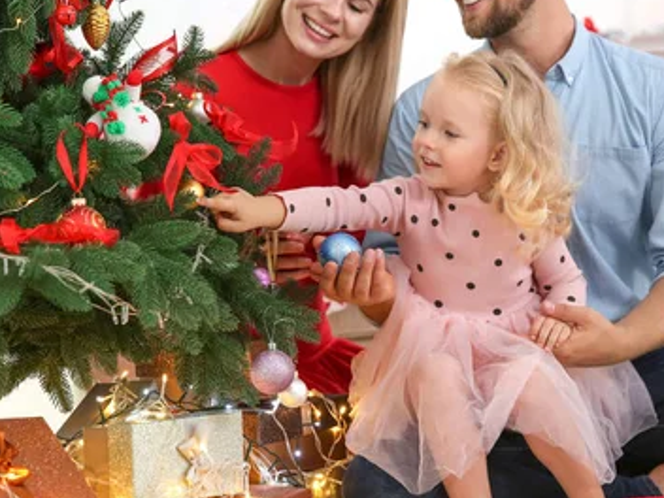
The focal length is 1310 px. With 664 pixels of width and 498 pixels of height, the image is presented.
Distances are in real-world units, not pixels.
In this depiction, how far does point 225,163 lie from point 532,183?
0.48 metres

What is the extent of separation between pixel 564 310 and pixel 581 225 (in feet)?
1.00

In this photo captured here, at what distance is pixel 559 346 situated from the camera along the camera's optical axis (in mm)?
2012

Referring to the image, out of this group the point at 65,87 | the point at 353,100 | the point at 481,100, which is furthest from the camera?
the point at 353,100

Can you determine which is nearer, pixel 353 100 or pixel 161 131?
pixel 161 131

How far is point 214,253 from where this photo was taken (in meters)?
1.69

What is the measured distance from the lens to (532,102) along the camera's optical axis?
6.82 ft

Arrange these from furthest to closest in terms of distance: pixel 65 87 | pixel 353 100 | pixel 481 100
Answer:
pixel 353 100 > pixel 481 100 > pixel 65 87

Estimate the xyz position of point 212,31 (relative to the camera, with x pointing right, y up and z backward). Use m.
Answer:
(-0.42, 0.77, -4.63)

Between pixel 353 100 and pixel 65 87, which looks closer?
pixel 65 87

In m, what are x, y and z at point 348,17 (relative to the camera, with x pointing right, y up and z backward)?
(0.03, 0.45, -2.55)

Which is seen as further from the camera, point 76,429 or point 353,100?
point 353,100

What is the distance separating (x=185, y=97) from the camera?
1.88 meters

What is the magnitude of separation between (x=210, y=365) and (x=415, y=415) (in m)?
0.41

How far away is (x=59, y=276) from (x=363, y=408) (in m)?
0.74

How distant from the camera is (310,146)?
8.76 feet

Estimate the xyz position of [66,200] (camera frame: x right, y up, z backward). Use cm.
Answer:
(-33, 6, -166)

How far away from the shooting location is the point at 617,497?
80.7 inches

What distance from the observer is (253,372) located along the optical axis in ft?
6.02

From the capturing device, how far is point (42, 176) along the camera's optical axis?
1649 mm

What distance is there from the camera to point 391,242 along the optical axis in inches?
90.3

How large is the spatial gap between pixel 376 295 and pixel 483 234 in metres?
0.20

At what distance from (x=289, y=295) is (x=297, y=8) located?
2.56 feet
